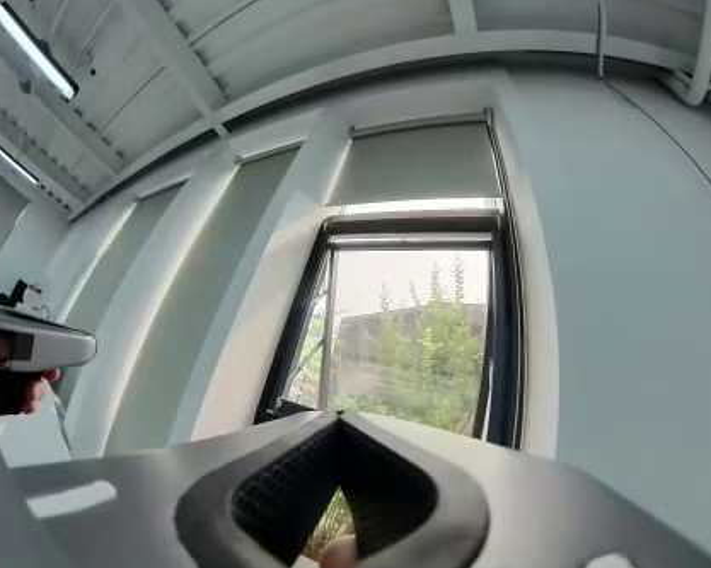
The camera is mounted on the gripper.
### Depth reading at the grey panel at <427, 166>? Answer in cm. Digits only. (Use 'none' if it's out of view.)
106.3

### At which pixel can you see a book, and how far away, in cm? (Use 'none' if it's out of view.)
none

